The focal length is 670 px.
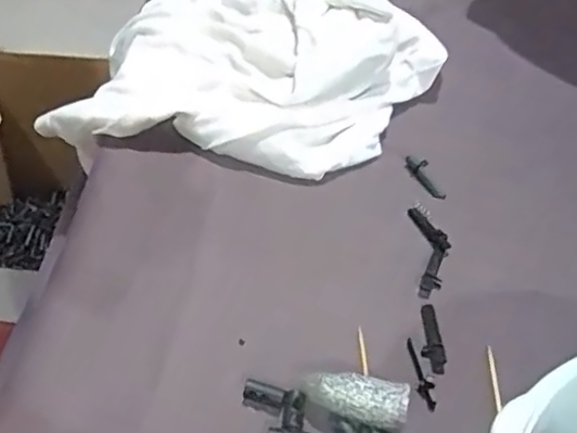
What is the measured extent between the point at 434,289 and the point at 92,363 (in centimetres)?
17.6

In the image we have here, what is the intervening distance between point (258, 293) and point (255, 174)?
90 millimetres

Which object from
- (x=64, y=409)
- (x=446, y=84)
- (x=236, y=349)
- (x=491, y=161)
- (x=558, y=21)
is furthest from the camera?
(x=558, y=21)

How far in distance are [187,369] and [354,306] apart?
92 mm

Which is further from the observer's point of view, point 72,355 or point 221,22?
point 221,22

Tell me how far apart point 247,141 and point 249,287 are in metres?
0.100

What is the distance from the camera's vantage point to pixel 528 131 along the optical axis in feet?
1.498

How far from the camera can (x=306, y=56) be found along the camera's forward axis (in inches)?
17.43

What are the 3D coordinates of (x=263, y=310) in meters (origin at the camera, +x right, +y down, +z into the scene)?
(-0.013, 0.049, 0.344)

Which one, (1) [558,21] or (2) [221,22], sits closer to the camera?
(2) [221,22]

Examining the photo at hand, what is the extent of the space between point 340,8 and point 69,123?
0.653ft

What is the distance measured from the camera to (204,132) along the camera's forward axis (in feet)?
1.361

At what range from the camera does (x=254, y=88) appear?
441mm

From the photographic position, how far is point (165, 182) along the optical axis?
398 mm

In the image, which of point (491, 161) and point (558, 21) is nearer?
point (491, 161)

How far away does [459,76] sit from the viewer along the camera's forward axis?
1.648 ft

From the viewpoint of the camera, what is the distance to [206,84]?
44.8 cm

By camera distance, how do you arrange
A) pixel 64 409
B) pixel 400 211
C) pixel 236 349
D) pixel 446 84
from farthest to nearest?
pixel 446 84, pixel 400 211, pixel 236 349, pixel 64 409

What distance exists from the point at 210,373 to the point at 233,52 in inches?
9.18

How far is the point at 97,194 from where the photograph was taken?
1.250 ft

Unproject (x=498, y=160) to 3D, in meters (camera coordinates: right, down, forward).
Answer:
(0.134, -0.036, 0.436)

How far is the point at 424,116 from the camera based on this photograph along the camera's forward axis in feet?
1.499

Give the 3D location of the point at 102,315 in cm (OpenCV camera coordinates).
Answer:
(-9.5, 5.0, 33.4)
